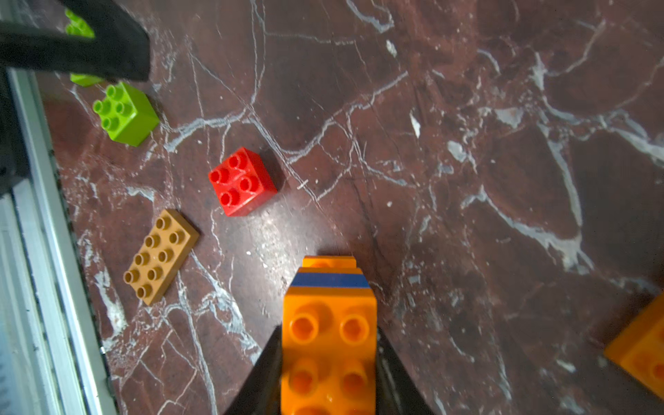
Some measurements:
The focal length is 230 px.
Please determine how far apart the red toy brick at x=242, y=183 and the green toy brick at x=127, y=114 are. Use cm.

About 11.5cm.

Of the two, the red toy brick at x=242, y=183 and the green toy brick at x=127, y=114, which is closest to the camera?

The red toy brick.

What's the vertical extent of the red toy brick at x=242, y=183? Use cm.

About 2.4cm.

